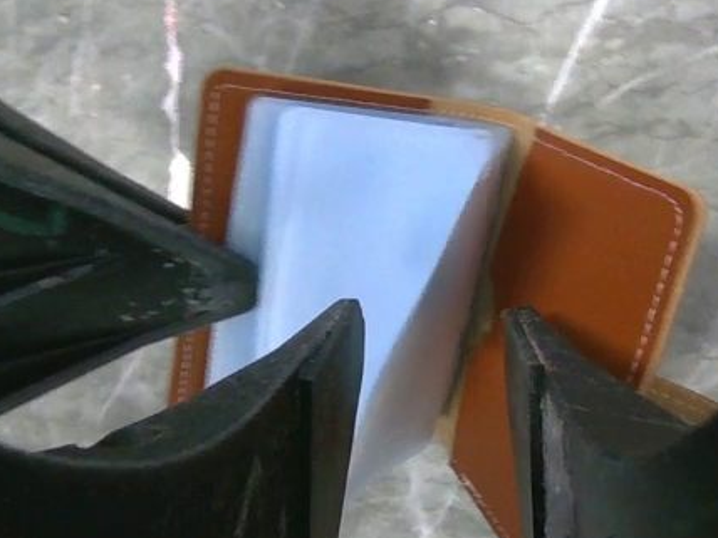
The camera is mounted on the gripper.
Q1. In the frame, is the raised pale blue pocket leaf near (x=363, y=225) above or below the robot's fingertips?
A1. above

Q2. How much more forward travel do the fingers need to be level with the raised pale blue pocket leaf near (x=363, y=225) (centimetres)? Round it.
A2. 2cm

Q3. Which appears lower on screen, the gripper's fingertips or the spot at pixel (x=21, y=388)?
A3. the spot at pixel (x=21, y=388)

